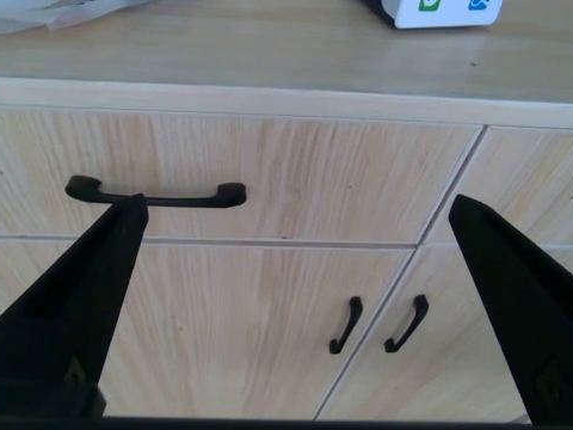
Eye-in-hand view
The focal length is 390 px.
**The spot at x=555, y=226 and the spot at x=176, y=189: which of them is farther from the lens? Reply in plain English.**
Comparing the spot at x=176, y=189 and the spot at x=555, y=226, the more distant object is the spot at x=555, y=226.

**depth check: the spot at x=191, y=34 vs the spot at x=171, y=295, which is farther
Reply in plain English.**
Checking the spot at x=191, y=34 against the spot at x=171, y=295, the farther from the camera turns out to be the spot at x=171, y=295.

**which is nearer, the spot at x=466, y=290 or the spot at x=395, y=214
Reply in plain English.**
Comparing how far the spot at x=466, y=290 and the spot at x=395, y=214 are from the camera, the nearer is the spot at x=395, y=214.

**How far is the spot at x=180, y=282 from me, looking through this camera, in meters? Reply in plain English.**
From where the picture was taken, the spot at x=180, y=282 is about 0.371 meters away.

**need distance the spot at x=171, y=295 to the spot at x=180, y=282
I need it in meters. Reply in plain English.**
The actual distance between the spot at x=171, y=295 and the spot at x=180, y=282 is close to 0.027 meters.

**Say how far the spot at x=176, y=189 is from the spot at x=555, y=226. I need it in meters. Reply in plain English.**
Measured in 3D, the distance from the spot at x=176, y=189 to the spot at x=555, y=226 is 0.328 meters.

**Please compute the straight-line distance between the spot at x=395, y=214 and the spot at x=466, y=290. I need it in meters. Reply in plain English.**
A string stretched from the spot at x=395, y=214 to the spot at x=466, y=290 would measure 0.160 meters.

